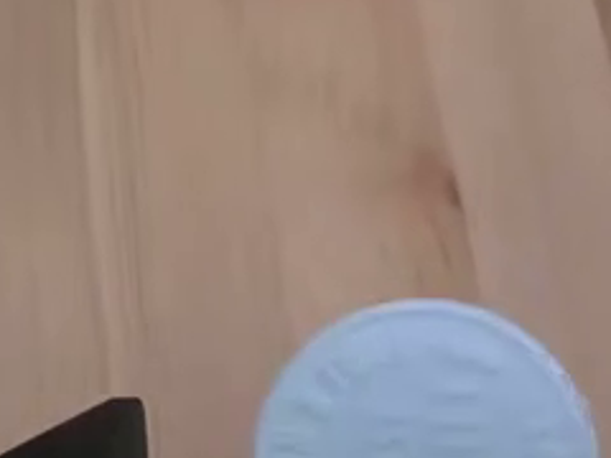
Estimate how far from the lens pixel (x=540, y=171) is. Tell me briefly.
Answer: The picture puts pixel (x=540, y=171) at a depth of 8.2in.
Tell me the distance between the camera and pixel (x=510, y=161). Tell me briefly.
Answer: Along the camera's viewing axis, pixel (x=510, y=161) is 8.2in out.
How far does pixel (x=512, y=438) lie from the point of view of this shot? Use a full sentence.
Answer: From where the picture was taken, pixel (x=512, y=438) is about 3.9in away.
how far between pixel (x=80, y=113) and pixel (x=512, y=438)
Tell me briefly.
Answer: Measured in 3D, the distance from pixel (x=80, y=113) to pixel (x=512, y=438) is 6.5in.
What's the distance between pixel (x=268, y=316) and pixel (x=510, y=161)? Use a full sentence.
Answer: The vector from pixel (x=268, y=316) to pixel (x=510, y=161) has a length of 2.9in.
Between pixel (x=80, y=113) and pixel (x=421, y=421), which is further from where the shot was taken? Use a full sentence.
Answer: Looking at pixel (x=421, y=421) and pixel (x=80, y=113), the one further back is pixel (x=80, y=113).
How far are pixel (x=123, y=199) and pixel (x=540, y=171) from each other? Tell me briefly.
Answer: Straight-line distance, pixel (x=123, y=199) to pixel (x=540, y=171): 4.2in.
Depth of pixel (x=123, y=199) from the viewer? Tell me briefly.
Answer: The camera depth at pixel (x=123, y=199) is 8.6in.
